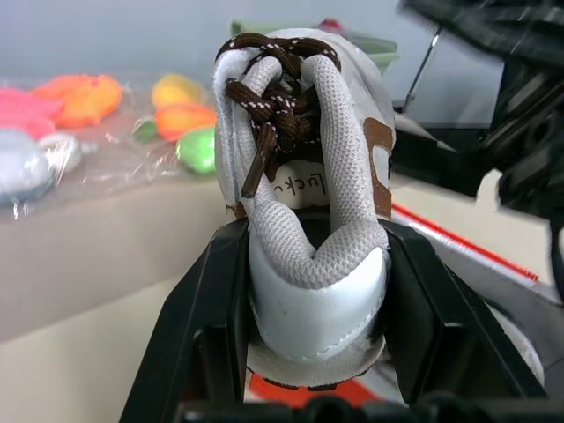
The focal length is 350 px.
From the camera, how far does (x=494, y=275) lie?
0.272m

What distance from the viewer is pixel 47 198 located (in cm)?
31.4

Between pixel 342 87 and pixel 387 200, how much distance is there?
0.123ft

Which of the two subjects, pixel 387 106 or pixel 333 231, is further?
pixel 387 106

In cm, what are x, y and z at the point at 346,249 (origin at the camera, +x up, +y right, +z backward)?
(-0.7, 1.2, -6.4)

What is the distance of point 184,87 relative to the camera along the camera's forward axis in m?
0.511

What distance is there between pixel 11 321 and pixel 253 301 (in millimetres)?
244

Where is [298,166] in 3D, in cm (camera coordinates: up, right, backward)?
(1.2, 0.4, -9.2)

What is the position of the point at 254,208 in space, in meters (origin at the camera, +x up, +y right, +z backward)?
(0.001, -0.006, -0.078)

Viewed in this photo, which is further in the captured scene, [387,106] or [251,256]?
[387,106]

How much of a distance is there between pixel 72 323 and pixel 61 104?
0.289 m

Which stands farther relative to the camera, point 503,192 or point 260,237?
point 503,192

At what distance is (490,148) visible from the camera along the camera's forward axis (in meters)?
0.142

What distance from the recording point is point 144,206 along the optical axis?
1.155 ft

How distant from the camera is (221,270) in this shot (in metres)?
0.067

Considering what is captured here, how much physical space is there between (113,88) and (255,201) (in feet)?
1.516

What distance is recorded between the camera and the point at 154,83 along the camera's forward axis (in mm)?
507

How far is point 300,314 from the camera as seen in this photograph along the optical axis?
64 mm

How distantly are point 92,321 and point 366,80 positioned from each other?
0.792 ft

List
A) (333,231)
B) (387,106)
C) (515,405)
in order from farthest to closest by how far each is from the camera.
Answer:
(387,106), (333,231), (515,405)

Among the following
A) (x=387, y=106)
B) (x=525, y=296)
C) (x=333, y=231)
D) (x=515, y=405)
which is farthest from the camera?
(x=525, y=296)

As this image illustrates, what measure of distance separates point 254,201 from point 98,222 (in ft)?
0.960

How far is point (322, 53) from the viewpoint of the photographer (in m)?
0.088
